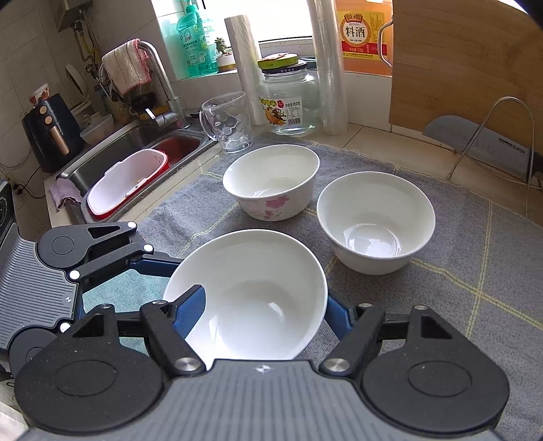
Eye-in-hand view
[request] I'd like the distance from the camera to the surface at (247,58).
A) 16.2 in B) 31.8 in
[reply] A
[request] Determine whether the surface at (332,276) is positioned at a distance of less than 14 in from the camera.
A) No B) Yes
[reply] B
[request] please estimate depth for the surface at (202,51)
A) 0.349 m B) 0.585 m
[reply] B
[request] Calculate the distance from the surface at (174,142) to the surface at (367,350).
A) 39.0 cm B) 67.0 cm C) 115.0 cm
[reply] B
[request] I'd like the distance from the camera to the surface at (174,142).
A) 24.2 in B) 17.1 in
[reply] A
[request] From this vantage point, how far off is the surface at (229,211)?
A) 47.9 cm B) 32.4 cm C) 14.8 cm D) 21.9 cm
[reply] B
